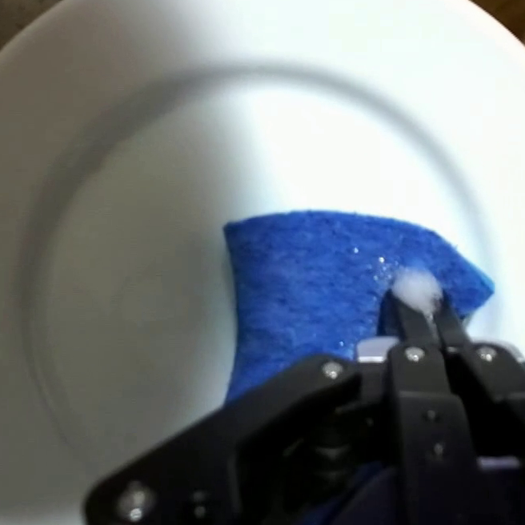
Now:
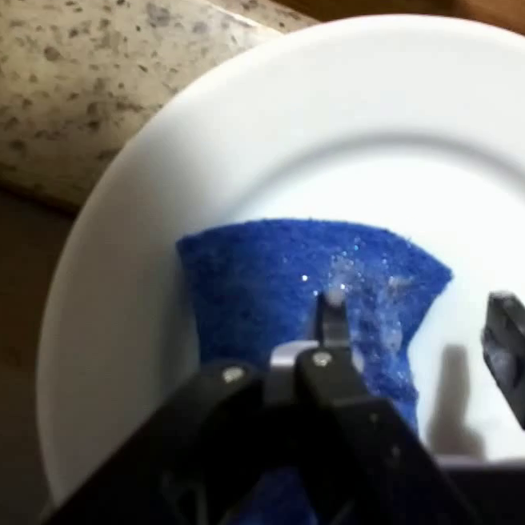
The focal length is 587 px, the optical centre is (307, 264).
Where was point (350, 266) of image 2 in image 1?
moved
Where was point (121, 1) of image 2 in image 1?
out of view
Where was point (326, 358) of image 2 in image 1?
on the gripper
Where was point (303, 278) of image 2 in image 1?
moved
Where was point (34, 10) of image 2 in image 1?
out of view
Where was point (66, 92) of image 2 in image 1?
out of view
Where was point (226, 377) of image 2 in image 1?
on the gripper
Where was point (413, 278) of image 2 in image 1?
moved
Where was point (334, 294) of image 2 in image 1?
moved
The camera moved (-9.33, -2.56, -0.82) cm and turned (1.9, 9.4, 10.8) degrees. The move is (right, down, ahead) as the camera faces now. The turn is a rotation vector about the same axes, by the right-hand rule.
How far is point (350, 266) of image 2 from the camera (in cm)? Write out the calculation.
Match in image 1: it moved, so can't triangulate
Depth by eye ≈ 17.2 cm
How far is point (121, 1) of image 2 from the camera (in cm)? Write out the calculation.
Match in image 1: out of view, so can't triangulate
Depth by eye ≈ 18.5 cm
